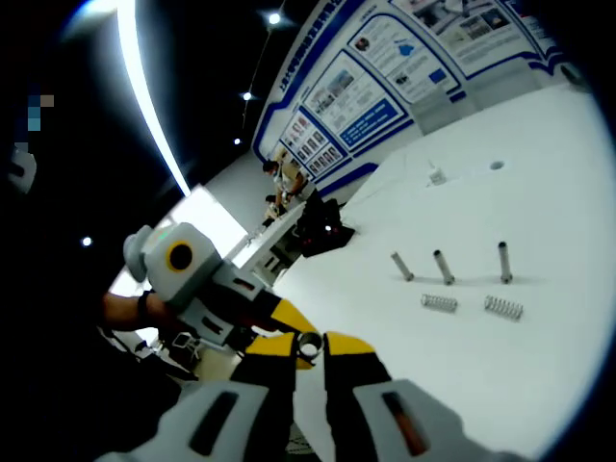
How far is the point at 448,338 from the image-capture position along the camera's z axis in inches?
6.71

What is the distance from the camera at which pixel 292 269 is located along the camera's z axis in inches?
29.95

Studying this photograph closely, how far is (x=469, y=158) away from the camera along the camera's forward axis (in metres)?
0.39

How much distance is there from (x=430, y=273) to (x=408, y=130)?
7.400 feet

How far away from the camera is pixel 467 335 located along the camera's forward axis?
0.502ft

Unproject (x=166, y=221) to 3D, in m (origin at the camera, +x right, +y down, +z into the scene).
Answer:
(-3.204, -0.370, 3.621)

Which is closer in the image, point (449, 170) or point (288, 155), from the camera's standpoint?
point (449, 170)

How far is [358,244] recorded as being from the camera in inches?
20.80

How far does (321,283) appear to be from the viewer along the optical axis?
50.6 centimetres

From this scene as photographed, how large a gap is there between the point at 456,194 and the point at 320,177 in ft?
11.52

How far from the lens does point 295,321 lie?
14.4 centimetres

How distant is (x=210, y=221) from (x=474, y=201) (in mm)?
4547

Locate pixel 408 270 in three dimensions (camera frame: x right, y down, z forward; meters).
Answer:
(0.153, 0.051, 0.290)

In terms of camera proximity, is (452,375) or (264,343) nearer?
(264,343)

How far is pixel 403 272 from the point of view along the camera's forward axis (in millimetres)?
289

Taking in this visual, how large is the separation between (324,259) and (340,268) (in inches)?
4.68

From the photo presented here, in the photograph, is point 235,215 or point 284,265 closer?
point 284,265
